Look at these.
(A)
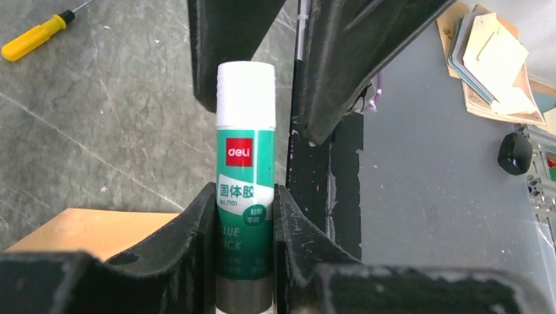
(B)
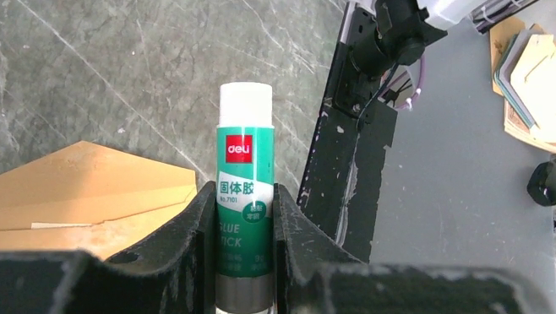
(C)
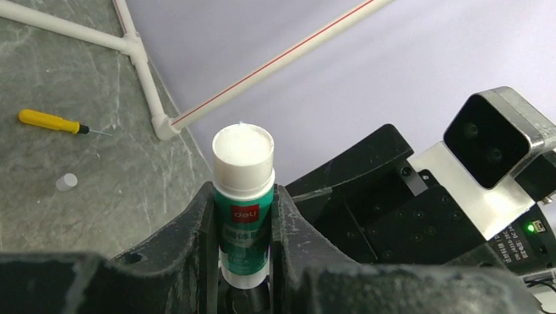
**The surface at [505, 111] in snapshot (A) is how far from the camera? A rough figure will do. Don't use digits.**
thirty inches

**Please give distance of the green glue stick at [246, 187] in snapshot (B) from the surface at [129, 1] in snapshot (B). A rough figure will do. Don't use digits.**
sixteen inches

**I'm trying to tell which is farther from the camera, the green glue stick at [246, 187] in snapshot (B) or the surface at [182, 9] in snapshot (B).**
the surface at [182, 9] in snapshot (B)

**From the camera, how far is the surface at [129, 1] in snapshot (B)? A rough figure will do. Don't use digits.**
seventeen inches

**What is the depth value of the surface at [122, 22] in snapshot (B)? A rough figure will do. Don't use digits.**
seventeen inches

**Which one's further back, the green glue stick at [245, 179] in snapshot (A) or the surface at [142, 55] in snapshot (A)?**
the surface at [142, 55] in snapshot (A)

